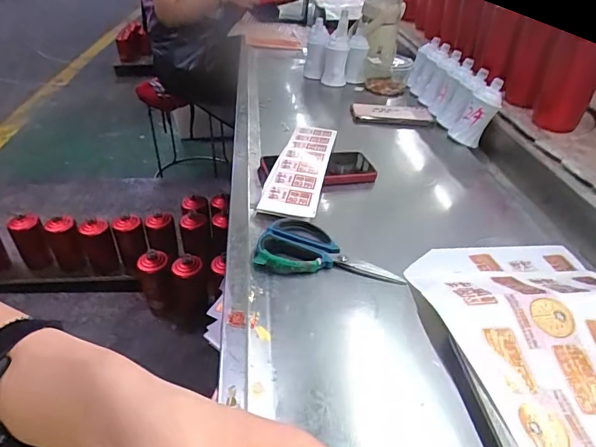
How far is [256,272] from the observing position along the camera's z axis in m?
0.46

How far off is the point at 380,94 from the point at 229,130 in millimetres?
1280

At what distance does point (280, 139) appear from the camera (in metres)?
1.01

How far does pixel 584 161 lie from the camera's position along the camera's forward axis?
0.69 metres

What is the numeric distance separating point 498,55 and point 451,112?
7.02 inches

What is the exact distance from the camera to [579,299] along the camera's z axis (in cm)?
42.6

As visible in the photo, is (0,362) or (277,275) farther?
(277,275)

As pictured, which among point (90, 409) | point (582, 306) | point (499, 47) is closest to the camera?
point (90, 409)

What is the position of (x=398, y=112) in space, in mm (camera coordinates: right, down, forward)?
(208, -230, 887)

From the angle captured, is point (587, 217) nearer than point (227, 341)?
No

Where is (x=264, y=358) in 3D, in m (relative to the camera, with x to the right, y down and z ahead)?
(-0.029, 0.119, 0.378)

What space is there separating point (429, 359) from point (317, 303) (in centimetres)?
11.8

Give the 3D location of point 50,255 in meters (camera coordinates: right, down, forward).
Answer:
(-0.755, 0.098, 1.310)

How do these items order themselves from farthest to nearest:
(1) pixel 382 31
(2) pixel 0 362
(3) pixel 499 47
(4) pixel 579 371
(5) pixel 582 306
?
(1) pixel 382 31, (3) pixel 499 47, (5) pixel 582 306, (4) pixel 579 371, (2) pixel 0 362

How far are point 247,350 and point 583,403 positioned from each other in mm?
282

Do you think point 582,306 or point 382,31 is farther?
point 382,31

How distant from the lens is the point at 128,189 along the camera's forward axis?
169.5 cm

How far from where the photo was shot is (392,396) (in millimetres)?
354

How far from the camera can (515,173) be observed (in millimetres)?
736

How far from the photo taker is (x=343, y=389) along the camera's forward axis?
0.36 m

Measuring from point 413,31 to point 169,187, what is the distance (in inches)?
41.75

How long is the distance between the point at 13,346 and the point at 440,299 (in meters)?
0.36

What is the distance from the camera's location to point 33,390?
22.8 centimetres
